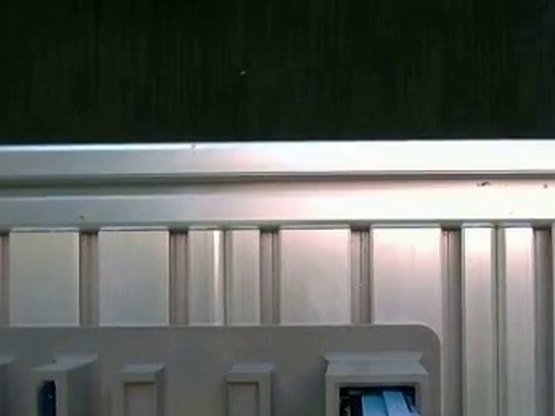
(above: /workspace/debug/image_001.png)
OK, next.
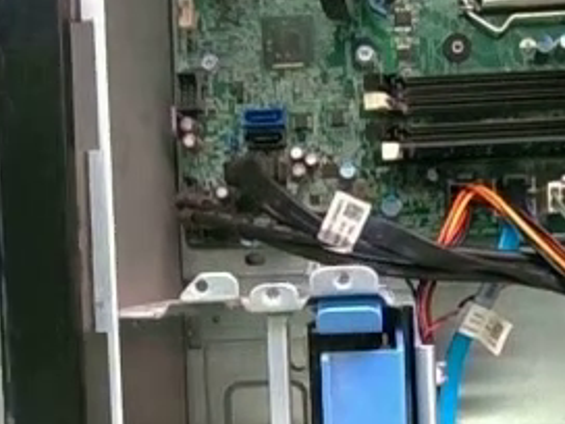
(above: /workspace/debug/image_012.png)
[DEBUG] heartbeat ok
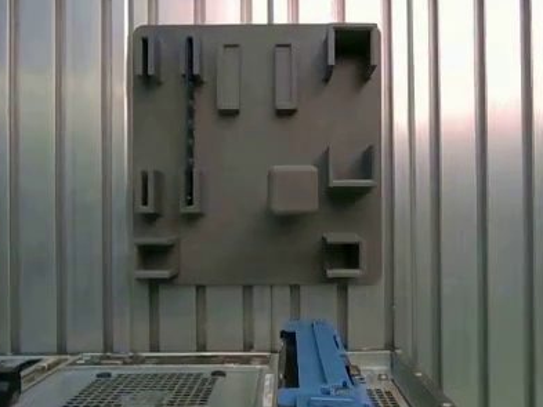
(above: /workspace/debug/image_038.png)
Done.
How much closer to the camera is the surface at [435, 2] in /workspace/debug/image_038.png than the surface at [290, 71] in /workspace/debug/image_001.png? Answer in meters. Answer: 0.657 m.
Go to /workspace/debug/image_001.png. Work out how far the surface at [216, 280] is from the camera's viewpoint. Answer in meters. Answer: About 0.280 m.
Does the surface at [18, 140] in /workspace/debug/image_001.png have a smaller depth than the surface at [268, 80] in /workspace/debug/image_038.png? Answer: No.
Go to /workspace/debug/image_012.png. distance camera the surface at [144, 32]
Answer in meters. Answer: About 0.331 m.
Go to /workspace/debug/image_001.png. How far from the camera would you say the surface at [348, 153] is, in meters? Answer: About 0.278 m.
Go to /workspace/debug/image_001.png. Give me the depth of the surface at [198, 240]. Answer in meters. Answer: About 0.282 m.
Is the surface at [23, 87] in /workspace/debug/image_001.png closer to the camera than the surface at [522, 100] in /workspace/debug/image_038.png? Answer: No.
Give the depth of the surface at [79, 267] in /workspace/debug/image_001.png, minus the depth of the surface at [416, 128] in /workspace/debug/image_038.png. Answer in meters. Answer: -0.173 m.
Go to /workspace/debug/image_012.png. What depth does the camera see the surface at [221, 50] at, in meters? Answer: About 0.360 m.
